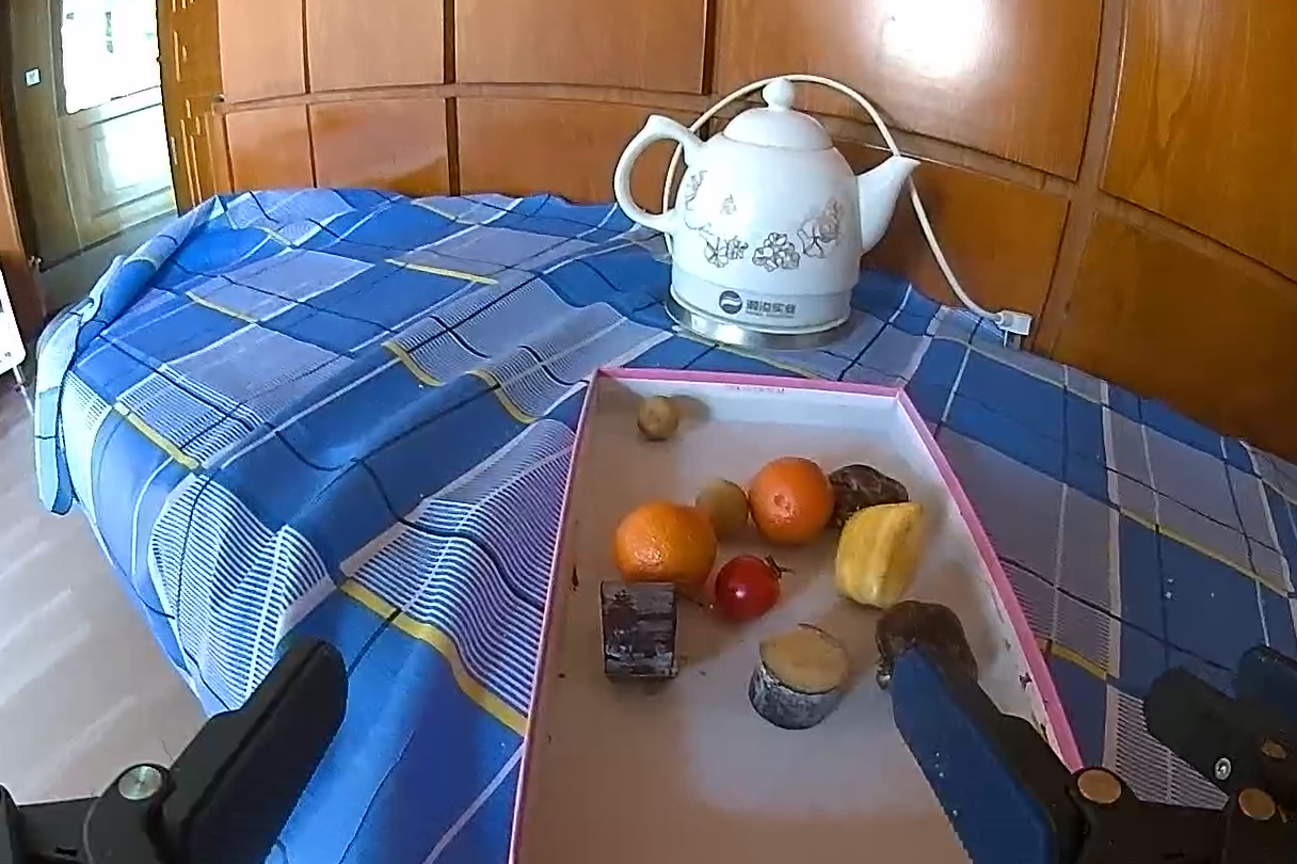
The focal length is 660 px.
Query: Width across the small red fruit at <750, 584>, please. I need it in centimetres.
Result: 3 centimetres.
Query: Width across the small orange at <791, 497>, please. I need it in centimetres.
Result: 4 centimetres.
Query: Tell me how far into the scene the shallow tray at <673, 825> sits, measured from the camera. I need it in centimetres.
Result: 19 centimetres.
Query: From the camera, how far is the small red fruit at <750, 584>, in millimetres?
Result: 251 millimetres.
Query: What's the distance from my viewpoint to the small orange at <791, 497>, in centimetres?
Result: 28 centimetres.
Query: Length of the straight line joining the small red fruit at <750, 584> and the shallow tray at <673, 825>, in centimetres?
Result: 10 centimetres.
